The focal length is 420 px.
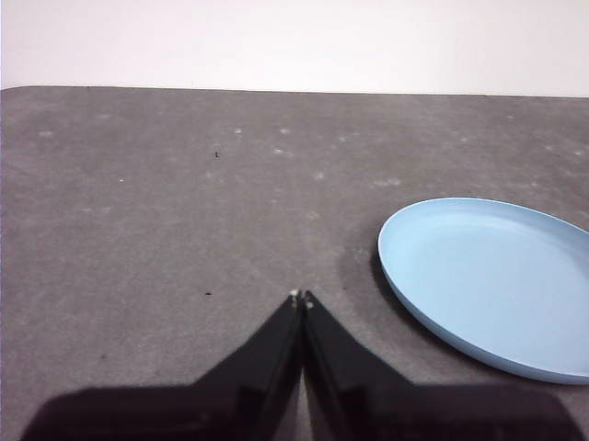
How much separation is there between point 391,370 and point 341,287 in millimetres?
234

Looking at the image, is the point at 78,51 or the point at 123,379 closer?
the point at 123,379

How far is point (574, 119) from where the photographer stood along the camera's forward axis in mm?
719

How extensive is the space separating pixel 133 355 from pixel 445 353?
195mm

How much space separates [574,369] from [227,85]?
25.73 inches

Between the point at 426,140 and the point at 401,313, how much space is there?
362 mm

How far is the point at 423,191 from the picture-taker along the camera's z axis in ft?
1.512

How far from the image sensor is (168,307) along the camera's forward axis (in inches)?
11.29

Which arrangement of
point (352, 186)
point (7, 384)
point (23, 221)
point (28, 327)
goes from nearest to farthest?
point (7, 384)
point (28, 327)
point (23, 221)
point (352, 186)

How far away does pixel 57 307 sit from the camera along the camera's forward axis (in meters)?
0.280

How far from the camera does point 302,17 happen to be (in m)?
0.697

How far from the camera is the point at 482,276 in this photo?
332mm

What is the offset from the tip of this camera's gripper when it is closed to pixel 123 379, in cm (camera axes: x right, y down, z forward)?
(-10.1, 6.3, 10.5)

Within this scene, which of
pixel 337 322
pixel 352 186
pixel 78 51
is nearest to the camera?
pixel 337 322

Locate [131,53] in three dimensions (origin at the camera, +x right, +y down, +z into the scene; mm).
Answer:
(-278, -275, 687)

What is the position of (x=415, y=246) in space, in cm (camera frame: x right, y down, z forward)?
(9.7, 2.2, 35.7)

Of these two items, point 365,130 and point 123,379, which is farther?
point 365,130

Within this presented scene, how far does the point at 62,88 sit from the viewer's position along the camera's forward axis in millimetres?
680

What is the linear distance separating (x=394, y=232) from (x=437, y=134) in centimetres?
32.1

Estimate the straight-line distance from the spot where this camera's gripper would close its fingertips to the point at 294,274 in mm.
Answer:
194

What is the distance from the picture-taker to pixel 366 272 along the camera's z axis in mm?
335

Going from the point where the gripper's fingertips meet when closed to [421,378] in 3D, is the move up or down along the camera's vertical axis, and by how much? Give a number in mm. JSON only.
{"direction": "down", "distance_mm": 69}

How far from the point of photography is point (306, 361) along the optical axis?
0.109 m

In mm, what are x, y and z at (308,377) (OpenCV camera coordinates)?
(2, 41, 109)

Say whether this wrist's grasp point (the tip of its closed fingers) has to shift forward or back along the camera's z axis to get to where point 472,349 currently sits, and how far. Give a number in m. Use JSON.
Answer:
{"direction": "forward", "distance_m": 0.115}

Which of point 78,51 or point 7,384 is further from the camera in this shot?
point 78,51

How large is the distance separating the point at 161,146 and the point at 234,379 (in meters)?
0.476
